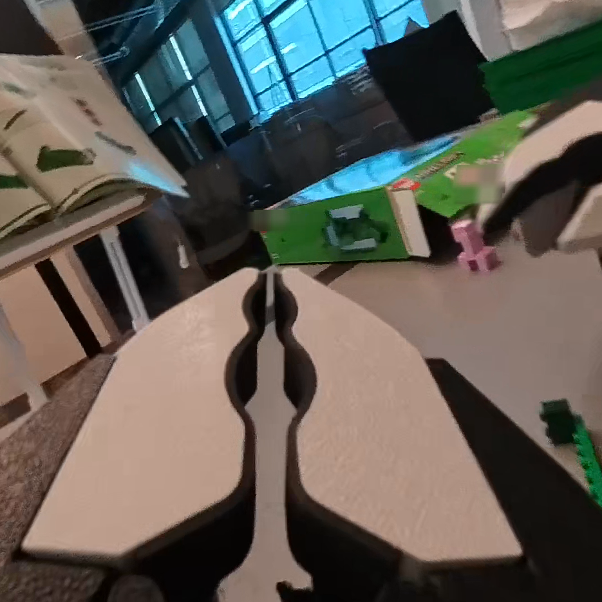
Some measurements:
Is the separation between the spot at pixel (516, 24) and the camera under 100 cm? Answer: yes
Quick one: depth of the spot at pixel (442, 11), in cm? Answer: 421.1 cm
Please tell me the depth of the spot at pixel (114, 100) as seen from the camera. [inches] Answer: 22.0 in
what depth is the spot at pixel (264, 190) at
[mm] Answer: 3945 mm
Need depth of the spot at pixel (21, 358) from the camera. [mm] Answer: 418 mm
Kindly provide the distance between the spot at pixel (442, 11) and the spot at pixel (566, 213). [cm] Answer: 463.6 cm
